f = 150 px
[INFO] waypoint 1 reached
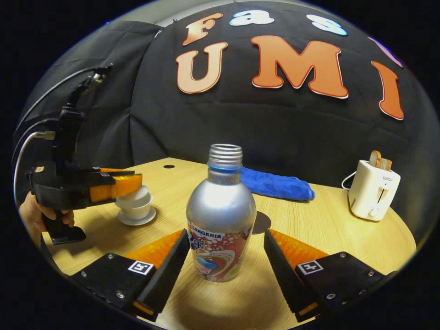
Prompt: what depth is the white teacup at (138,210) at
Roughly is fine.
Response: 9 inches

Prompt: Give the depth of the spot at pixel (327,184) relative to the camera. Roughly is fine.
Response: 17 inches

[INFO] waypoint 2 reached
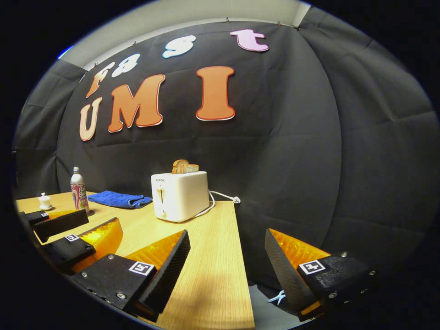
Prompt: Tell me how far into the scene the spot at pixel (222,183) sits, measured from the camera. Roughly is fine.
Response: 25 inches

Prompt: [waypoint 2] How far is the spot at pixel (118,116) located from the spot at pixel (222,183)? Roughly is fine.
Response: 25 inches

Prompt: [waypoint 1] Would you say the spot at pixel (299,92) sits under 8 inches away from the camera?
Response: No

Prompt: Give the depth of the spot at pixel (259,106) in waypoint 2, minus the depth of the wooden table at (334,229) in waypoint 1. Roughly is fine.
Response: 13 inches

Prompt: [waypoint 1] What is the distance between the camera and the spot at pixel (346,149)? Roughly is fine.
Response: 13 inches

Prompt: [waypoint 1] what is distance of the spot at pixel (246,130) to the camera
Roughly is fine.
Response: 19 inches

